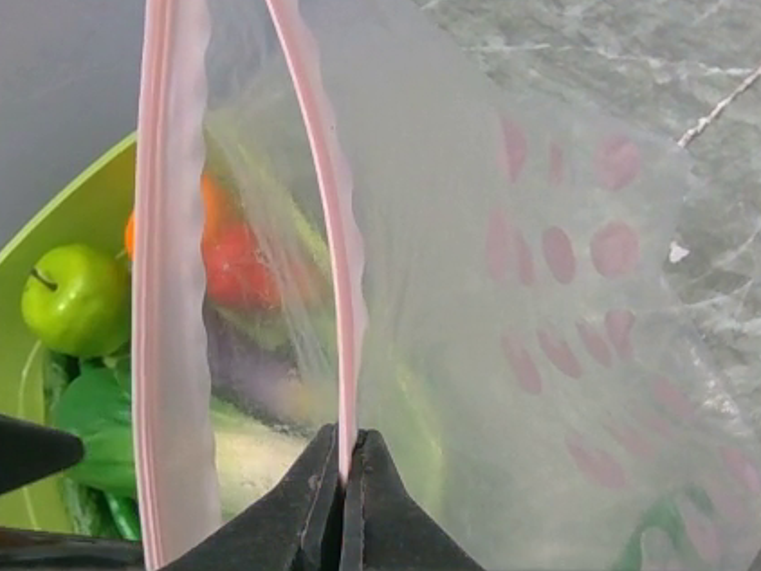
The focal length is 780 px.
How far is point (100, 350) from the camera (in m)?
0.55
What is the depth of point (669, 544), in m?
0.40
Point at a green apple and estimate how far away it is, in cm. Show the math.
Position in the image: (76, 294)
Edge pixels: (76, 244), (76, 355)
Size in pixels = 355 − 244 = 111 px
Actual size ≈ 7.8 cm
Depth = focal length × actual size / size in pixels = 780 × 7.8 / 111 = 54.8 cm
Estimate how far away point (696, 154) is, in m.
0.46
